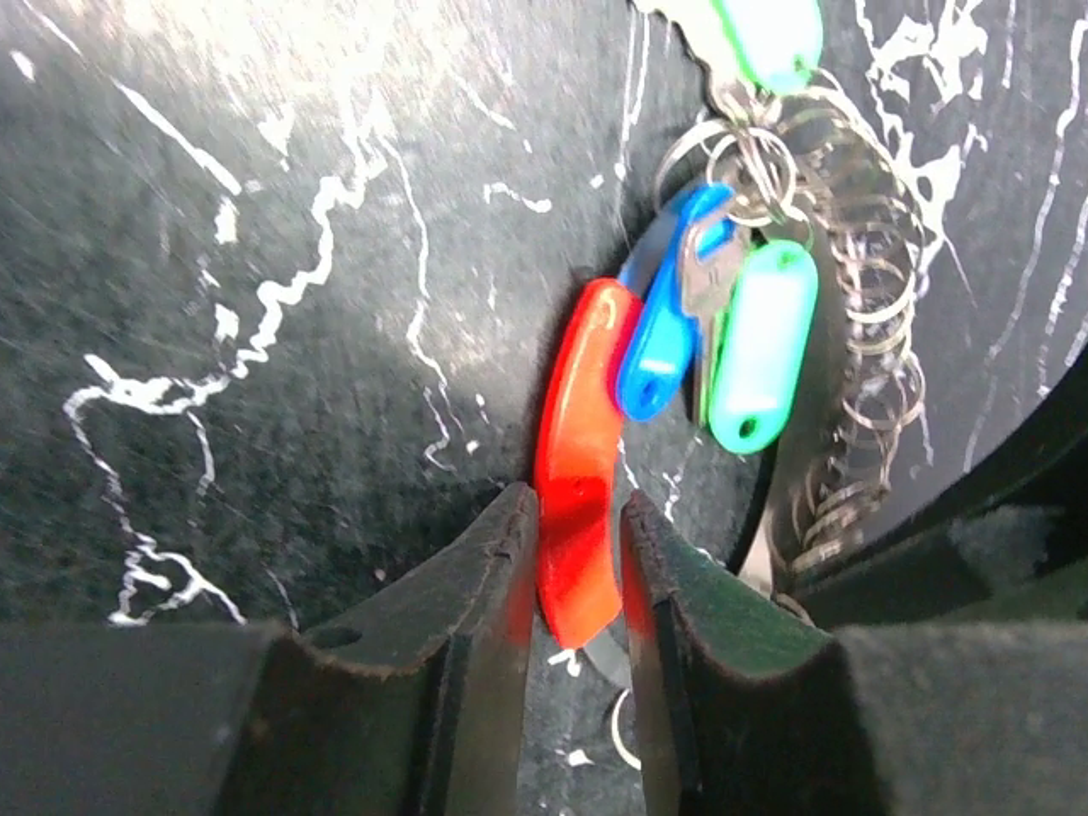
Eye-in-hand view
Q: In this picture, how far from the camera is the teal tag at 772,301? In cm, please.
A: 15.9 cm
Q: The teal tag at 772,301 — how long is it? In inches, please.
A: 1.9 in
